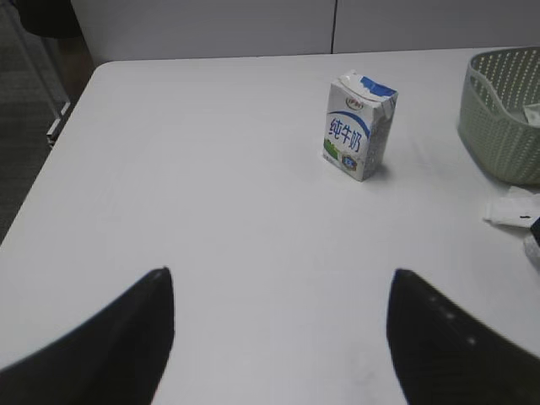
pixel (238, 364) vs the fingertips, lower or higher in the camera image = lower
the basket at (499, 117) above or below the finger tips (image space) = above
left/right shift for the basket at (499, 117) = right by 24 centimetres
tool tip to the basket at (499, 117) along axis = 34 centimetres
